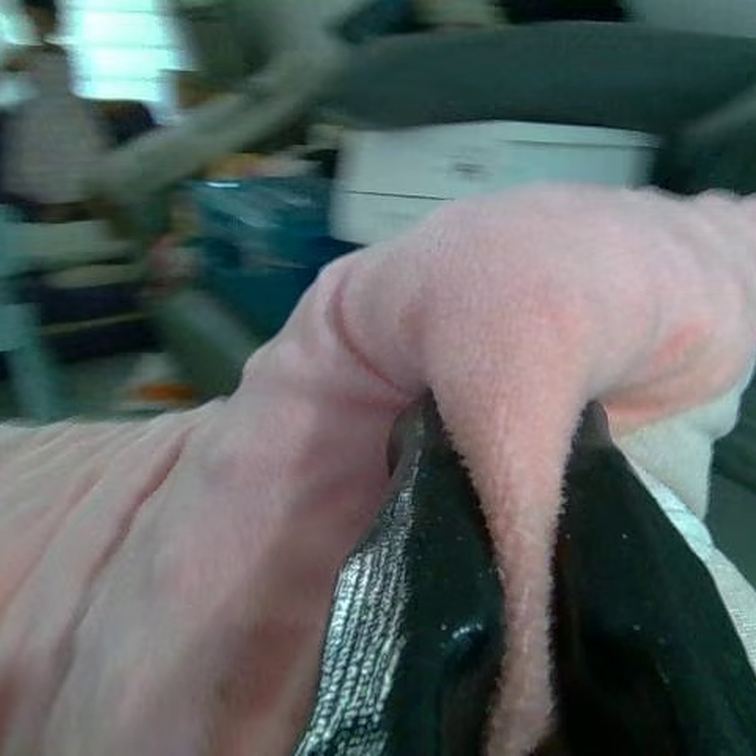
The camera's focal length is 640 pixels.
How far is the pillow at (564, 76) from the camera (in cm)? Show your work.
Real span ~ 61.7 cm
Endpoints: (341, 72), (755, 81)
Span in the image = sqrt((755 - 341)**2 + (81 - 72)**2) = 414 px
Distance from the camera = focal length * real span / span in the image = 640 * 61.7 / 414 = 95.4 cm
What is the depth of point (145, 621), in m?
0.11
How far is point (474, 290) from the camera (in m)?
0.08
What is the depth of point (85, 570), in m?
0.15
